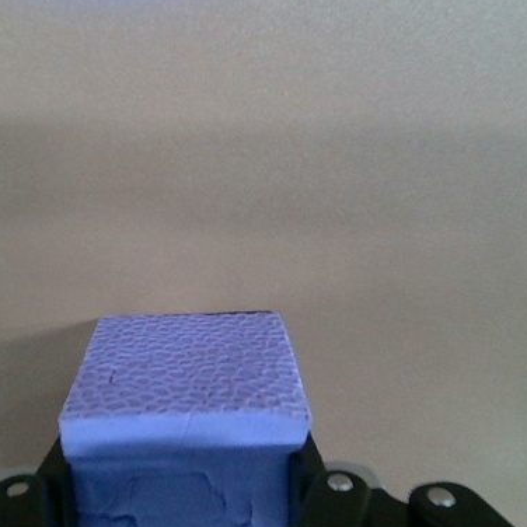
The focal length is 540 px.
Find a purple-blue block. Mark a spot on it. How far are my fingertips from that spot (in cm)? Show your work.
Where the fingertips would meet: pixel (189, 429), depth ≈ 16.4 cm
Purple-blue block: pixel (185, 415), depth ≈ 12.0 cm
Ahead = object depth - fingertip depth = 12.0 - 16.4 = -4.4 cm
Right of the fingertips ≈ 0.2 cm
Down from the fingertips ≈ -1.9 cm
Total distance = sqrt(ahead^2 + right^2 + down^2) = sqrt((-4.4)^2 + 0.2^2 + (-1.9)^2) = 4.8 cm
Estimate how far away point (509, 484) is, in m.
0.227
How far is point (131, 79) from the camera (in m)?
0.152
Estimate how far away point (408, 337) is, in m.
0.194
